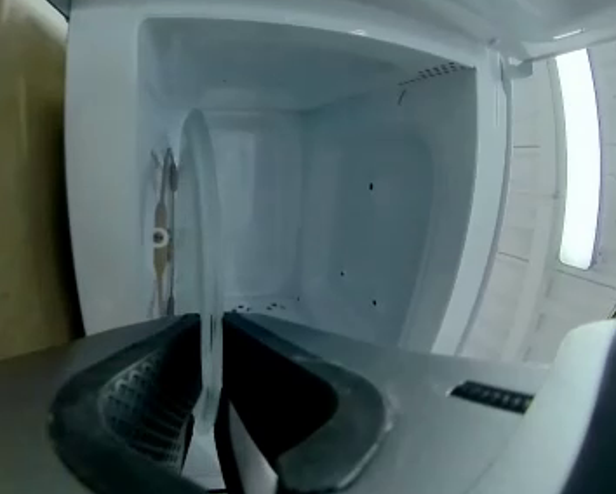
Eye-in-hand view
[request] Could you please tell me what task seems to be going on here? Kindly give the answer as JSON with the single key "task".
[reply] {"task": "moving a plate into or out of a microwave"}
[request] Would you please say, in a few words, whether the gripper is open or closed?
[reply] Closed on a thin object
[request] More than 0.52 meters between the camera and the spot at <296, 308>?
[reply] Nope.
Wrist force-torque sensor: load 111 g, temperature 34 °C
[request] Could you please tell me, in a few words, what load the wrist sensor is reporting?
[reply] 111 g
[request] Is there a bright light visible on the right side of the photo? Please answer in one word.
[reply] Yes
